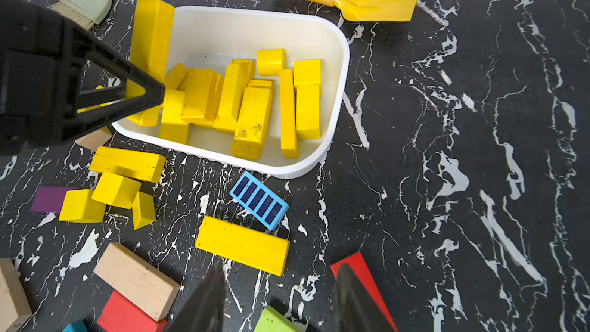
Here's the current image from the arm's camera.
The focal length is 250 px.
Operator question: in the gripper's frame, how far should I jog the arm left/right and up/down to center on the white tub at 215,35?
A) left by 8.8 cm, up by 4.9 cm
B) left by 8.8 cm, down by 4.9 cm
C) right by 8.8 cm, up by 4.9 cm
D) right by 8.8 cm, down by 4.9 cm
A
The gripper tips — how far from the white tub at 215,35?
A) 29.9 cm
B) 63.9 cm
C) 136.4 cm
A
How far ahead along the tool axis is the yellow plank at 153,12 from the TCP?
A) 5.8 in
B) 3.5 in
A
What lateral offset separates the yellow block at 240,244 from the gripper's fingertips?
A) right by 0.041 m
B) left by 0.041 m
B
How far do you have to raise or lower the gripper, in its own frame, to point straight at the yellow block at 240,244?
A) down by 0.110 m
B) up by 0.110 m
A
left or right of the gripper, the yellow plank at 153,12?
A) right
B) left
B
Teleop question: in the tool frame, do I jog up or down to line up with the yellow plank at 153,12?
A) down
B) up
B
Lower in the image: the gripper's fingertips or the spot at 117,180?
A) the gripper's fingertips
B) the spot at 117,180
A
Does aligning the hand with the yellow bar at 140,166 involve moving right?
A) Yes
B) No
B
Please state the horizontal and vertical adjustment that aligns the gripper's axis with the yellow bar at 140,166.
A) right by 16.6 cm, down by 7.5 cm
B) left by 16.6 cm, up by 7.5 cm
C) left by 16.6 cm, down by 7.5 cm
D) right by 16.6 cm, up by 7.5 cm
C
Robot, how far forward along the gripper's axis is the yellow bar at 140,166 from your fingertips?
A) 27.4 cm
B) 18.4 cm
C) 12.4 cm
B
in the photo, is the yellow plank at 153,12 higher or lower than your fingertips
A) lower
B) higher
B
